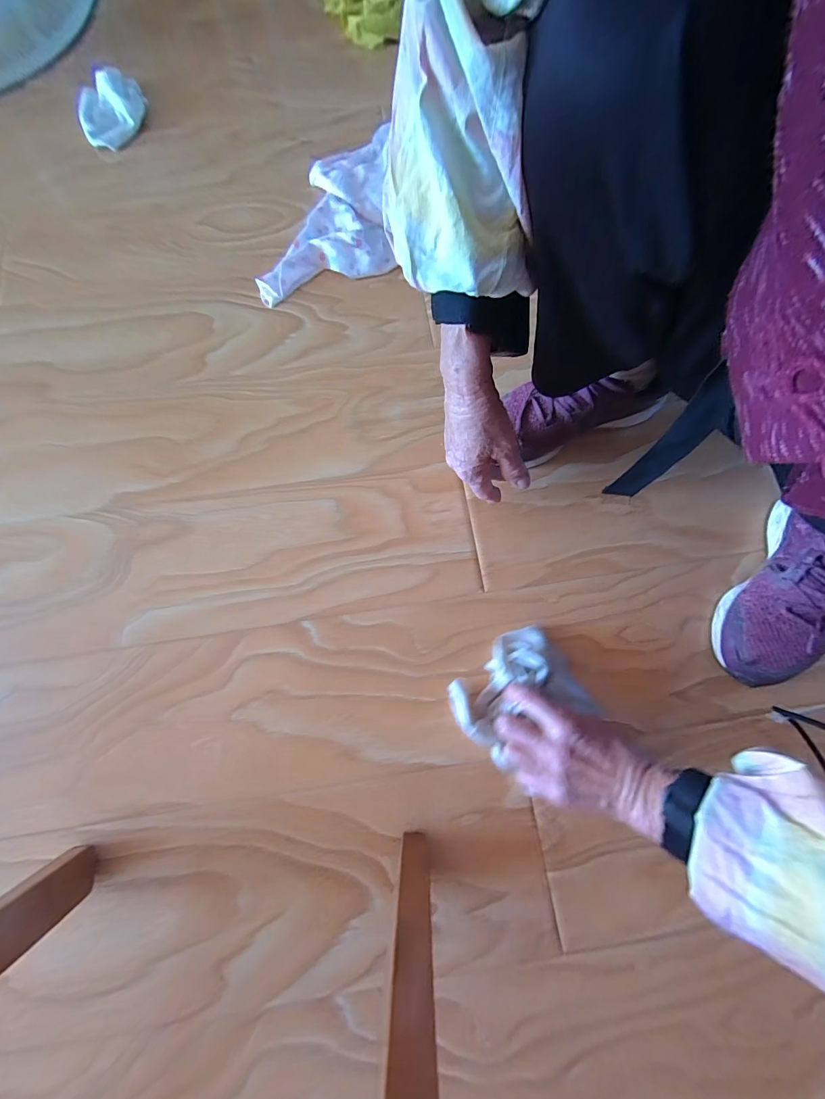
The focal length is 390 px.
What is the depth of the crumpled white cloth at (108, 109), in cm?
63.4
